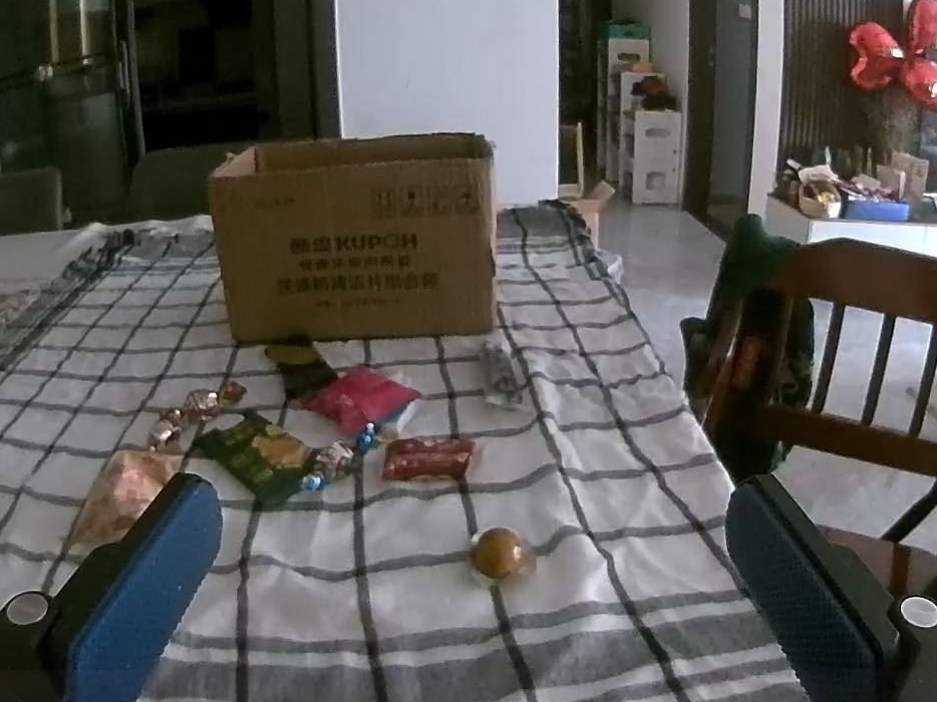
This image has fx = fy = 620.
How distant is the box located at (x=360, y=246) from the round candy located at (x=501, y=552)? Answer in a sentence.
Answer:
Taking depth into account, the round candy located at (x=501, y=552) and the box located at (x=360, y=246) are 0.278 m apart.
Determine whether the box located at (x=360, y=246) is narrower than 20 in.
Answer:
Yes.
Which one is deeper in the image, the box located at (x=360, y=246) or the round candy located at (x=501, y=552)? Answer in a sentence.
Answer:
For the round candy located at (x=501, y=552) versus the box located at (x=360, y=246), the deeper object is the box.
